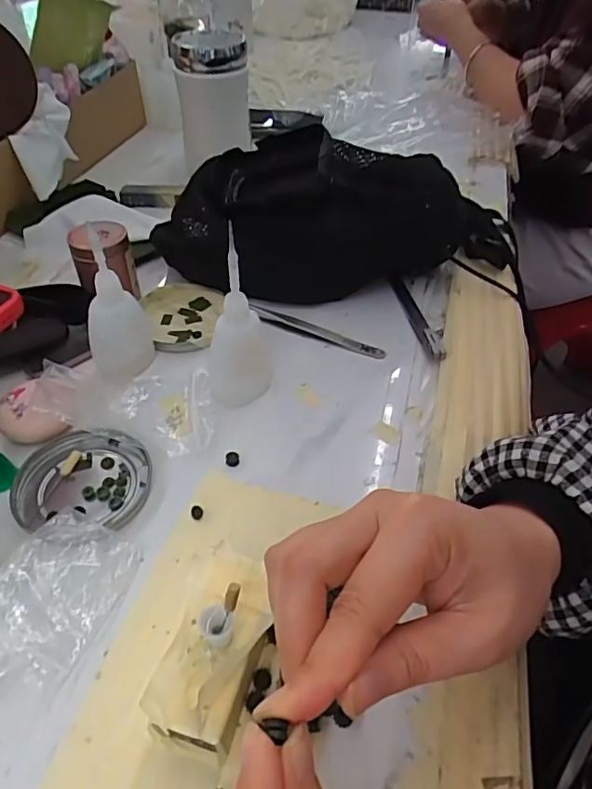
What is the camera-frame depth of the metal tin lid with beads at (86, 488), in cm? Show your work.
Edges: (12, 483), (151, 483)
True size across the view: about 8.5 cm
Size in the image = 151 - 12 = 139 px
Focal length: about 540 px
Distance from the camera = focal length * true size / size in the image = 540 * 8.5 / 139 = 33.0 cm
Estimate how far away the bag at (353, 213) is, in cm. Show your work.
Edges: (153, 244), (457, 183)
True size across the view: about 25.4 cm
Size in the image = sqrt((457 - 153)^2 + (244 - 183)^2) = 310 px
Distance from the camera = focal length * true size / size in the image = 540 * 25.4 / 310 = 44.2 cm
